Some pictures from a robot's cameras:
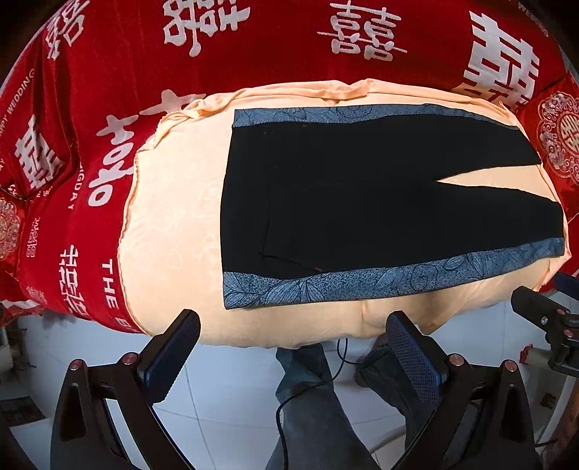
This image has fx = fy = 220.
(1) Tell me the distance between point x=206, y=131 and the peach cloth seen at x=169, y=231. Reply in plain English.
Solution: About 21.8 cm.
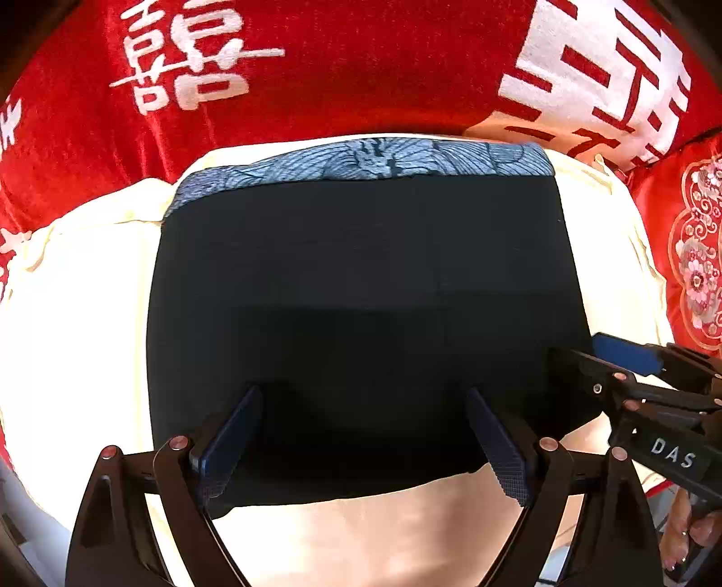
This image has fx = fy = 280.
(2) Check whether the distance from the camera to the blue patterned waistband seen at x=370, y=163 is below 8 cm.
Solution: No
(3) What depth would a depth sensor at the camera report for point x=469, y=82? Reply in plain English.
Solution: I'd say 15.7 cm.
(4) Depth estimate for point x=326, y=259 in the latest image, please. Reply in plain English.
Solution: The camera is 12.3 cm from point x=326, y=259 in the latest image.
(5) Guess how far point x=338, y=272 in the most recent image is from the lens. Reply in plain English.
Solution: It's about 12.1 cm away.
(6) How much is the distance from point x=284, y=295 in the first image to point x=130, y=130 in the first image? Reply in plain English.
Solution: Estimated: 58.3 cm.
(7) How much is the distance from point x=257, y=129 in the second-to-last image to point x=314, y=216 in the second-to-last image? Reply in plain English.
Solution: roughly 20.0 cm
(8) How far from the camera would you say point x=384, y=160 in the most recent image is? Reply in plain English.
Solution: It's roughly 13.2 cm from the lens.
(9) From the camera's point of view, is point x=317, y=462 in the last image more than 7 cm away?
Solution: Yes
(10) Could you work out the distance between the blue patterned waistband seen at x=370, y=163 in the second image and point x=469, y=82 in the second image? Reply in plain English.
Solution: It's about 13.6 cm.
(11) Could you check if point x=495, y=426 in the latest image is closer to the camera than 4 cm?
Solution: No
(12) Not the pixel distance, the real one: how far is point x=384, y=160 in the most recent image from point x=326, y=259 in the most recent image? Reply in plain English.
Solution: I get 6.2 cm.
